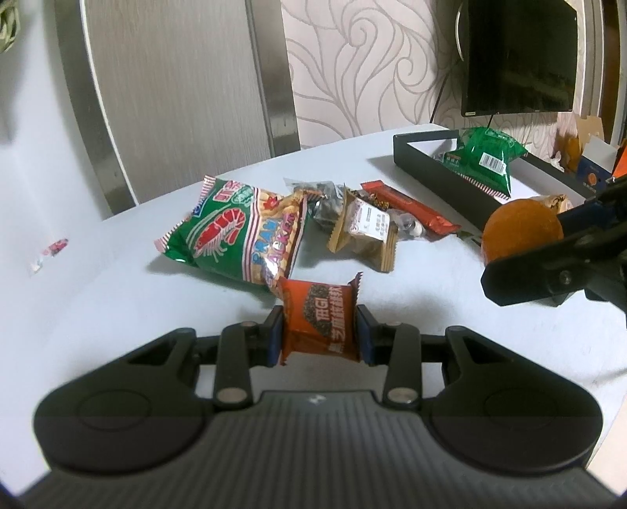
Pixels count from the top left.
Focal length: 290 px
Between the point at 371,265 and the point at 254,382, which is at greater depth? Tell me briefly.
The more distant is the point at 371,265.
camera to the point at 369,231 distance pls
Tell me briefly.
The point at 369,231 sits about 8.7 in away.
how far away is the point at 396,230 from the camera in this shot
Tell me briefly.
9.5 in or so.
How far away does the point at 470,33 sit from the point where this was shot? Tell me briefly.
19.5 in.
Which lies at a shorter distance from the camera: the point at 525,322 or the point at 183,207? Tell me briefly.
Going with the point at 525,322.
